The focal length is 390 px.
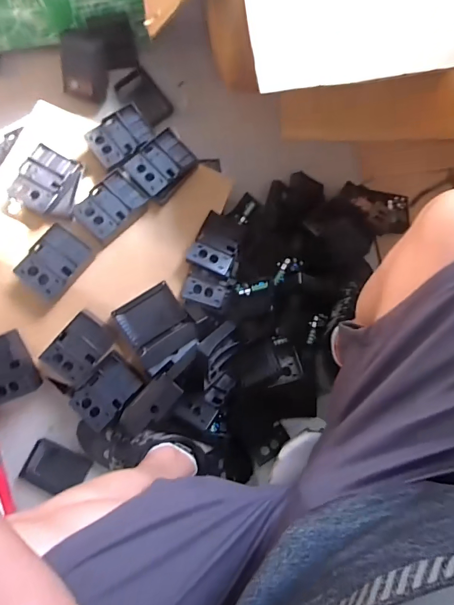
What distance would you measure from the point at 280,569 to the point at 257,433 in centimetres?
49.8

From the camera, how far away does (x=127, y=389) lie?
0.76 m

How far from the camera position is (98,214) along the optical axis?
29.45 inches

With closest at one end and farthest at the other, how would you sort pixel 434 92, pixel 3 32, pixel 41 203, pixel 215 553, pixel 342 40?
pixel 215 553 → pixel 342 40 → pixel 41 203 → pixel 3 32 → pixel 434 92

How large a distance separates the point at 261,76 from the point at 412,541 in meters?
0.57

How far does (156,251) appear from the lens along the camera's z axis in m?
0.79

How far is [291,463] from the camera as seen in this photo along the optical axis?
0.59 m

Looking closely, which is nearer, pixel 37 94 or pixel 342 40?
pixel 342 40

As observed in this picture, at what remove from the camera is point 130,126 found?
2.568 ft

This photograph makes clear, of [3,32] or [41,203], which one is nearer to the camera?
[41,203]

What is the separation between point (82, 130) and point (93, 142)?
0.05 m

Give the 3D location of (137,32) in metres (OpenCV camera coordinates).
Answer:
(-0.194, -0.584, 0.839)

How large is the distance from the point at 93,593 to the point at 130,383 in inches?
17.47

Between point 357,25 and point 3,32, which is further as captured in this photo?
point 3,32

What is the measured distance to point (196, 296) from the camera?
79.3 cm

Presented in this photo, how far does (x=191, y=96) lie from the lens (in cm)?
91.1

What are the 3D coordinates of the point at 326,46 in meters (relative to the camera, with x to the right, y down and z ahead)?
(0.150, -0.386, 0.585)

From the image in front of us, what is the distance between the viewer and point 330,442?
0.48m

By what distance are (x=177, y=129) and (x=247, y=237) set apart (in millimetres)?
329

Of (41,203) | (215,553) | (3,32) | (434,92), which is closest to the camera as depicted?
(215,553)

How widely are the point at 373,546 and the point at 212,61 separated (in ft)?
3.13

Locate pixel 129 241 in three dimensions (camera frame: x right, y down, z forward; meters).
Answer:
(-0.197, -0.123, 0.781)

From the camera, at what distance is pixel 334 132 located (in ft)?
3.00
